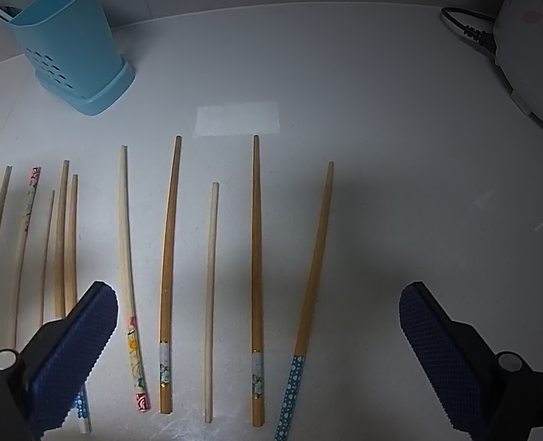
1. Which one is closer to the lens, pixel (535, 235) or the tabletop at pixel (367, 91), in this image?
Pixel (535, 235) and the tabletop at pixel (367, 91) differ in depth, and the closer of them is pixel (535, 235).
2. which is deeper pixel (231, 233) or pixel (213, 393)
Of pixel (231, 233) and pixel (213, 393), the one with the larger depth is pixel (231, 233).
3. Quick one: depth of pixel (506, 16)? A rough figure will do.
Relative to the camera, pixel (506, 16) sits at a depth of 279 millimeters.
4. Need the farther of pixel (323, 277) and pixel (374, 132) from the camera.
Of pixel (323, 277) and pixel (374, 132), the one with the larger depth is pixel (374, 132).
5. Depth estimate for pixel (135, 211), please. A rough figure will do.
The camera depth at pixel (135, 211) is 293 millimeters.
